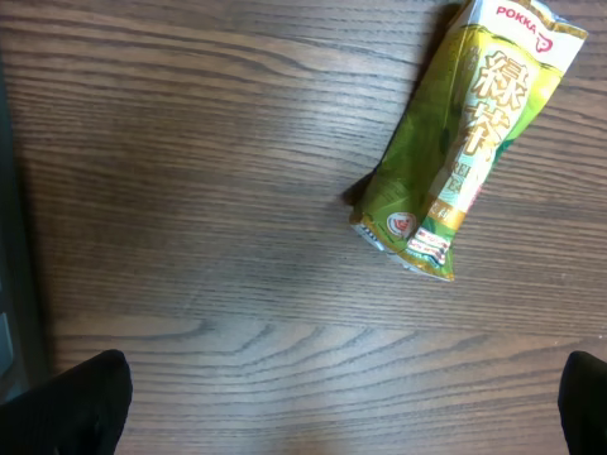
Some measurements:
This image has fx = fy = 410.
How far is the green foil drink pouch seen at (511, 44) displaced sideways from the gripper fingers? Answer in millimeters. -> Right: 74 millimeters.
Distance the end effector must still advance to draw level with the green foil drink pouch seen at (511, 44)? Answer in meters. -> 0.119 meters.
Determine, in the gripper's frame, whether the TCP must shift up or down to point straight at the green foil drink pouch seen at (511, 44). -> Up.
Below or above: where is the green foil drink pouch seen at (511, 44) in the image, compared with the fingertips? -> Above.
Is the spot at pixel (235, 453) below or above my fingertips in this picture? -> Below.
